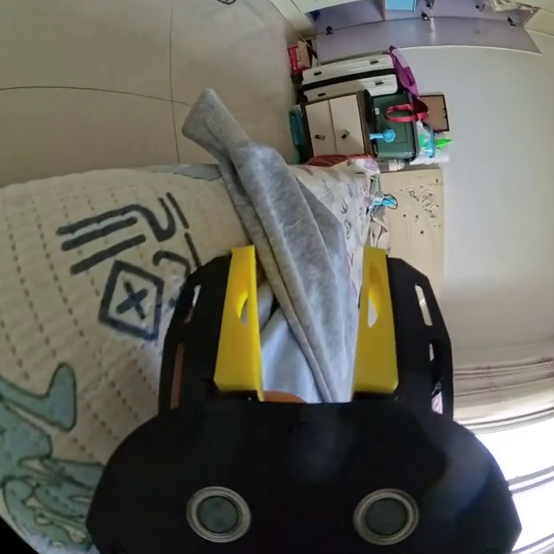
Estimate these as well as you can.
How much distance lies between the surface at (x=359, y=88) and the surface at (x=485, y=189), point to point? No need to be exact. They're about 1.50 m apart.
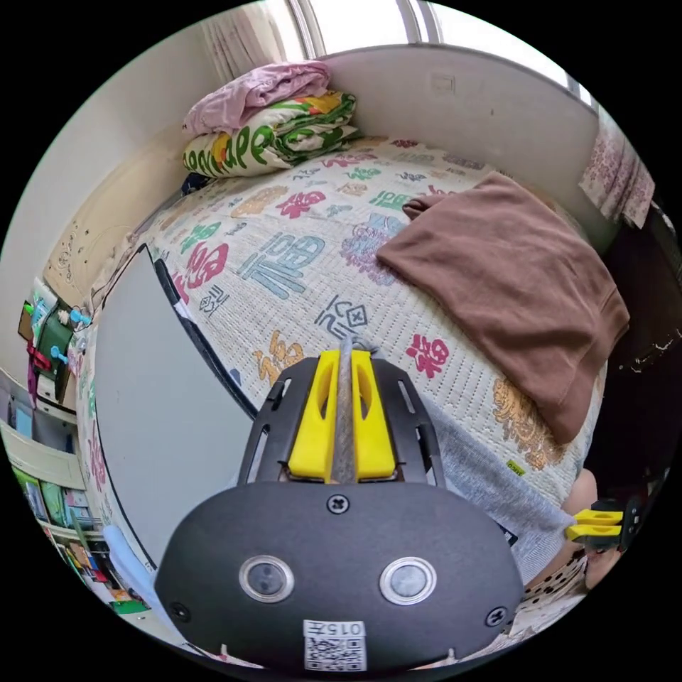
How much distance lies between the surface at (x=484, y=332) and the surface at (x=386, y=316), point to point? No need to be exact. They're about 0.16 m apart.
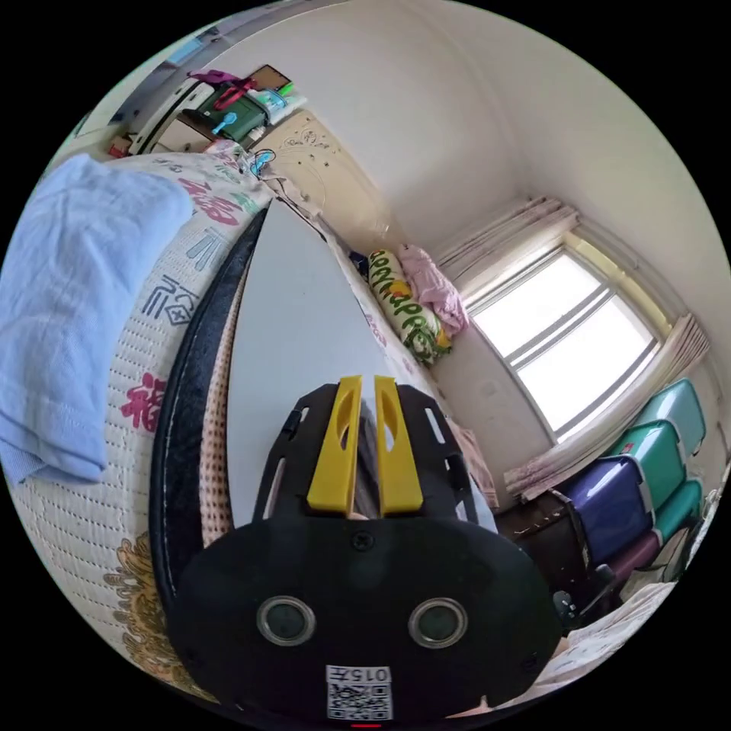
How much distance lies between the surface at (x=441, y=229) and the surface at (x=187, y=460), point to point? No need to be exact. They're about 2.92 m apart.
